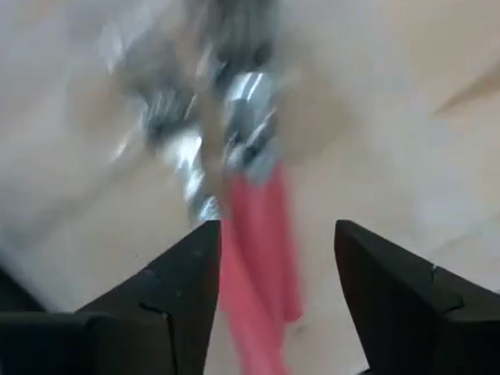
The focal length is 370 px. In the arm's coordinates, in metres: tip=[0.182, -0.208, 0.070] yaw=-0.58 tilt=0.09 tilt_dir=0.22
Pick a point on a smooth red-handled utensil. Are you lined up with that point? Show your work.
Smooth red-handled utensil: pixel (252, 222)
Spot straight below the gripper: (259, 165)
Offset right in the image ≈ -0.003 m
Offset up in the image ≈ -0.030 m
Image right, in the arm's axes = (cos(yaw), sin(yaw)) = (cos(-0.58), sin(-0.58)) = (0.836, -0.548)
Image up, in the arm's axes = (-sin(yaw), cos(yaw)) = (0.548, 0.836)
Move = offset right * image right + offset up * image up = -0.003 * (0.836, -0.548) + (-0.030) * (0.548, 0.836) = (-0.019, -0.023) m
New position = tip + move = (0.182, -0.208) + (-0.019, -0.023) = (0.163, -0.231) m
Distance to move = sqrt((-0.019)^2 + (-0.023)^2) = 0.030 m
Lined up (within 0.02 m)? 0.030 >= 0.02, so no
